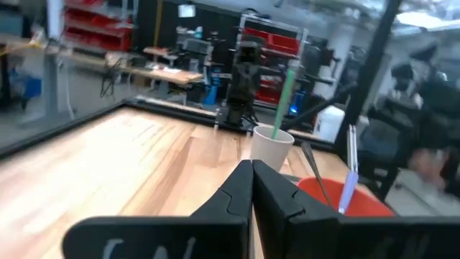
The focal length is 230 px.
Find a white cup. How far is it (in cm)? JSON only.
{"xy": [269, 150], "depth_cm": 44.4}
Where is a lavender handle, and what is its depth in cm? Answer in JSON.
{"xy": [352, 176], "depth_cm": 40.7}
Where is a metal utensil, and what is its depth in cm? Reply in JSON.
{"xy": [309, 154], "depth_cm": 43.5}
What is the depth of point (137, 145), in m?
0.53
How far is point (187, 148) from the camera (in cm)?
57.9
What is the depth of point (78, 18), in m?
3.75
